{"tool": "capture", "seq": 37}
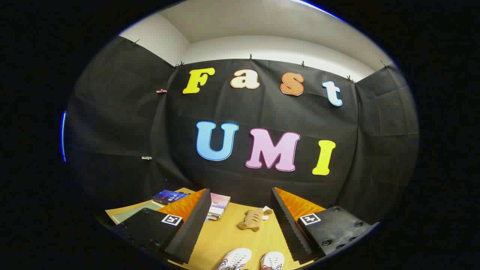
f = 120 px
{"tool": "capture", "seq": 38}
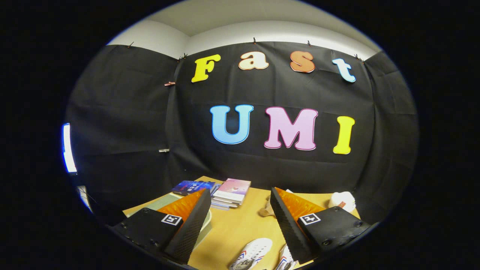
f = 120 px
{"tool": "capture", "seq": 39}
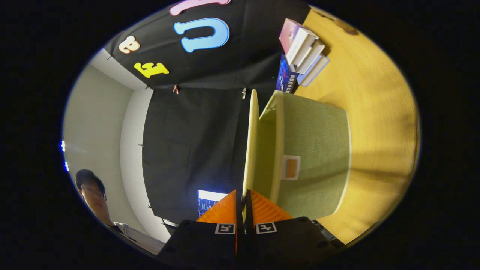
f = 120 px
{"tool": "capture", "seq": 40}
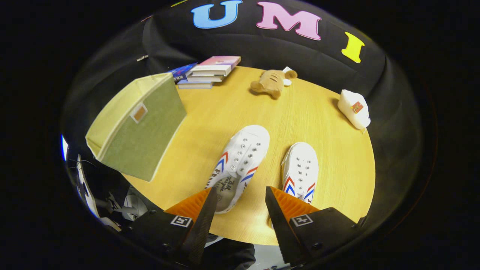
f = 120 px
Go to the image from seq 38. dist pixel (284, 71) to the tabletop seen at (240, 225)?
1.092 m

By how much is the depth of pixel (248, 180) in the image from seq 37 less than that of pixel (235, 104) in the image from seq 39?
0.206 m

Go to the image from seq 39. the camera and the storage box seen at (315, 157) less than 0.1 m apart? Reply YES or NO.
NO

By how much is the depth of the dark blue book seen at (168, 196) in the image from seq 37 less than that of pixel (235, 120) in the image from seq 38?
0.276 m

